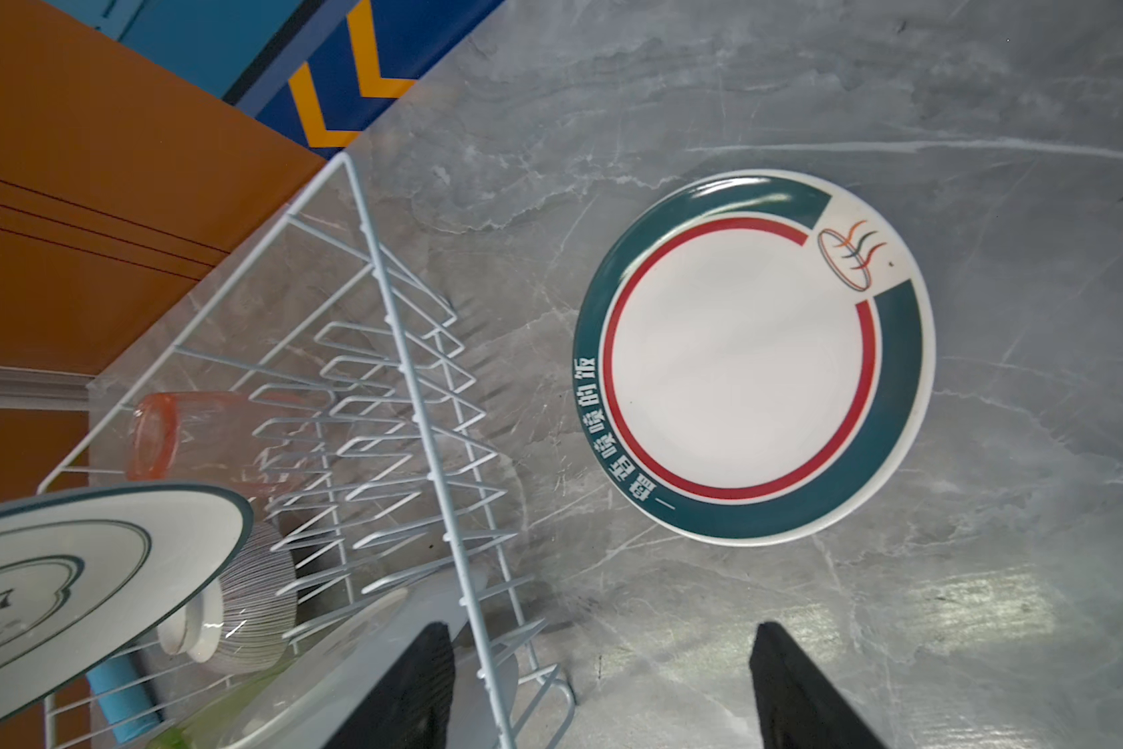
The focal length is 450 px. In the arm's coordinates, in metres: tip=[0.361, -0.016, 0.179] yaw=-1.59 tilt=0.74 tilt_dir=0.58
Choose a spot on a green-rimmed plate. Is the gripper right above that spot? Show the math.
Green-rimmed plate: pixel (751, 358)
Where the gripper would land: (737, 531)
Offset right in the picture ≈ 0.008 m
Offset up in the picture ≈ 0.082 m
Picture right, in the arm's axes = (cos(yaw), sin(yaw)) = (cos(-1.59), sin(-1.59)) = (-0.019, -1.000)
Picture up, in the arm's axes = (-sin(yaw), cos(yaw)) = (1.000, -0.019)
Move = offset right × picture right + offset up × picture up = 0.008 × (-0.019, -1.000) + 0.082 × (1.000, -0.019) = (0.082, -0.010) m
New position = tip + move = (0.361, -0.016) + (0.082, -0.010) = (0.443, -0.026) m
Distance to move = √(0.082² + (-0.010)²) = 0.083 m
Lined up (within 0.02 m)? 0.083 ≥ 0.02, so no
